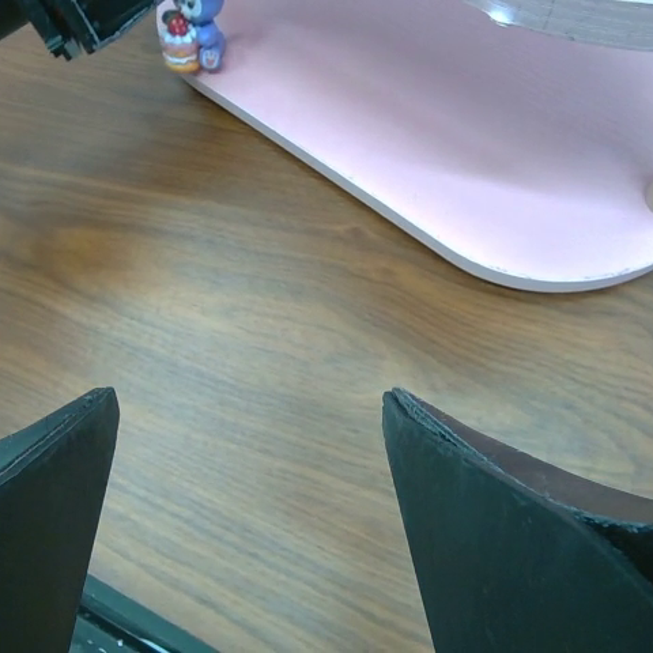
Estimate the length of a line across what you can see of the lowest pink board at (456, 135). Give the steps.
Actual size: about 26.7 cm
Opposite edges: (214, 74), (645, 184)
Size in the image = sqrt((645 - 214)^2 + (184 - 74)^2) = 445 px
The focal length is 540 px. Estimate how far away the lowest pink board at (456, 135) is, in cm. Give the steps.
Depth = focal length * actual size / size in the image = 540 * 26.7 / 445 = 32.4 cm
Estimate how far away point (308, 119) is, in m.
0.338
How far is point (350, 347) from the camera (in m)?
0.316
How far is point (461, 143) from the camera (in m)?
0.307
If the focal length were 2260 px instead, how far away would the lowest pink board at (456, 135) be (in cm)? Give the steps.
Depth = focal length * actual size / size in the image = 2260 * 26.7 / 445 = 135.6 cm
